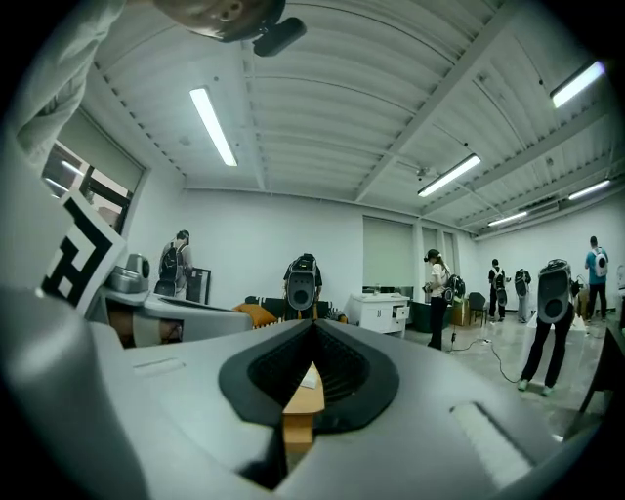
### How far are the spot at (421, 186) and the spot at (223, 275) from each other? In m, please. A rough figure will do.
4.1 m

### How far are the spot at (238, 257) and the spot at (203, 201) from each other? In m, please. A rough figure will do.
1.5 m

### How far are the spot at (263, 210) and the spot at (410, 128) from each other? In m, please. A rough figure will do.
2.7 m

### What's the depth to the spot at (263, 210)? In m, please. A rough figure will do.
2.8 m

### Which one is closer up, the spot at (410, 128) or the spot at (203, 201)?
the spot at (410, 128)

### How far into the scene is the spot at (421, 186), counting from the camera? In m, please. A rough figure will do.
2.3 m

